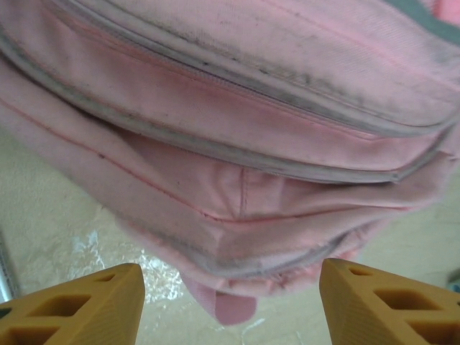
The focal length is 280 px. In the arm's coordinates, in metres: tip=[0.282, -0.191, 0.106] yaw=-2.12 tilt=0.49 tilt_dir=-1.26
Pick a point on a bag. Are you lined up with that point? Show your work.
Bag: pixel (253, 136)
Spot straight below the gripper: (208, 246)
Error right in the image ≈ 0.019 m
Error up in the image ≈ 0.047 m
Image right, in the arm's axes = (cos(yaw), sin(yaw)) = (cos(-2.12), sin(-2.12)) = (-0.522, -0.853)
Image up, in the arm's axes = (-sin(yaw), cos(yaw)) = (0.853, -0.522)
Move = error right × image right + error up × image up = 0.019 × (-0.522, -0.853) + 0.047 × (0.853, -0.522) = (0.030, -0.041) m
New position = tip + move = (0.282, -0.191) + (0.030, -0.041) = (0.312, -0.232) m
Distance to move = √(0.030² + (-0.041)²) = 0.051 m
Lined up (within 0.02 m)? 0.051 ≥ 0.02, so no
